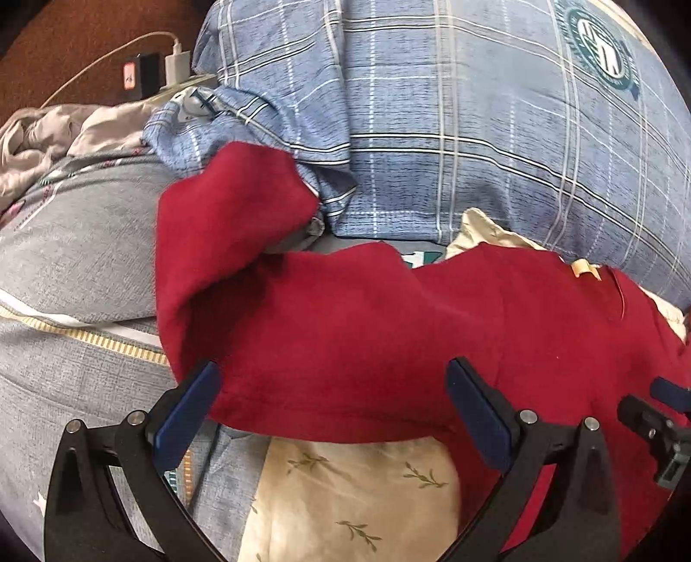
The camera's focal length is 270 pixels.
[INFO] estimated depth of the point at <334, 75>: 19.4 centimeters
[INFO] nearer of the point at <394, 490> and the sleeve at <328, 346>: the point at <394, 490>
[INFO] camera-to-cream floral cloth at <354, 497> distance: 10.4 centimeters
